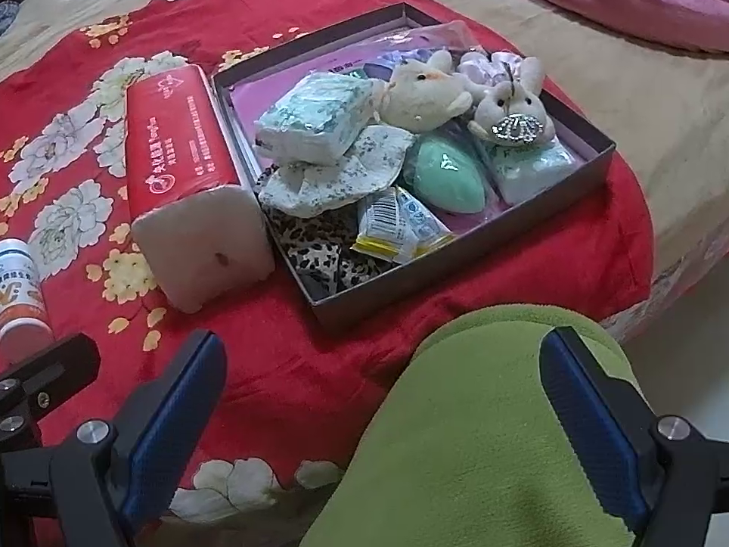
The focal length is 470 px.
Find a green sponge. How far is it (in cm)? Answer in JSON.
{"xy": [444, 175], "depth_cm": 28.4}
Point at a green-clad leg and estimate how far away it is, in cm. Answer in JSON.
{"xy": [466, 511], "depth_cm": 13.6}
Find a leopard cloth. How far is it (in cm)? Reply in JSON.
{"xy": [314, 257], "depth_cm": 25.6}
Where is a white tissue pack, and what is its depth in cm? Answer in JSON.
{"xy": [314, 117], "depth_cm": 25.1}
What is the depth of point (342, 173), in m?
0.26
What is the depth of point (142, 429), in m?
0.07
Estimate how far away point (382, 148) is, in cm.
28.1
